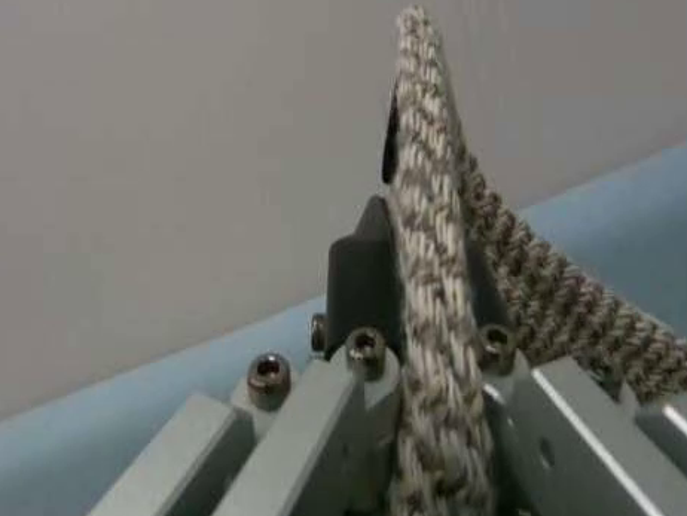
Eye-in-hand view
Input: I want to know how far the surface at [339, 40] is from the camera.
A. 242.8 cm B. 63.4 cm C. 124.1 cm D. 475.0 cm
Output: B
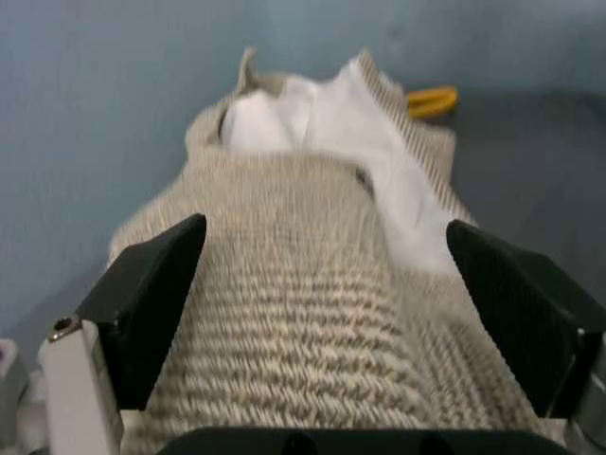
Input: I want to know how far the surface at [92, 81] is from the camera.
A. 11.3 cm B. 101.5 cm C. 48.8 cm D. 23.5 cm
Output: C
